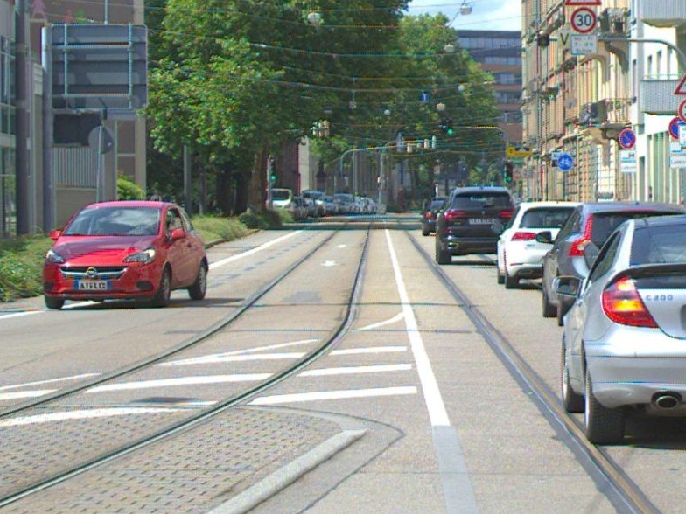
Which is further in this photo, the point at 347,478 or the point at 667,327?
the point at 667,327

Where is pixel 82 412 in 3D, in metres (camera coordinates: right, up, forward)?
(-1.81, -1.07, 20.96)

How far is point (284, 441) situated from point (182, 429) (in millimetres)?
1087

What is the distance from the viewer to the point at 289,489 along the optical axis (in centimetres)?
1523

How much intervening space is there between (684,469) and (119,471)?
3.15 meters

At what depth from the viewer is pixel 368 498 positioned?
15.2 m

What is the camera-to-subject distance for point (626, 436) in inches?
706

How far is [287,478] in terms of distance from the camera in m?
16.1

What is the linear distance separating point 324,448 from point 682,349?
223 centimetres

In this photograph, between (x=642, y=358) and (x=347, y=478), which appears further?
(x=642, y=358)

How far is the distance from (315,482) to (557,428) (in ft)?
13.9

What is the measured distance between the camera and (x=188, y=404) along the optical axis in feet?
71.4

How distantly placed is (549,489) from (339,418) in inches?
178

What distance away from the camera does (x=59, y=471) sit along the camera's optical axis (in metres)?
16.6

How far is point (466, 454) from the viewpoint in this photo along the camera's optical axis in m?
17.6

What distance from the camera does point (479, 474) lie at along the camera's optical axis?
650 inches

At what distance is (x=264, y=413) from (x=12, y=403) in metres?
2.36

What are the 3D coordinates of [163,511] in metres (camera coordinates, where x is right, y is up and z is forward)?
(-0.87, -1.23, 14.61)

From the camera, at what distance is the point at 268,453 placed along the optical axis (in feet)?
58.2

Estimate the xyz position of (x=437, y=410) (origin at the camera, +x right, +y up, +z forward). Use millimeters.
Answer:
(672, -1074, 21121)
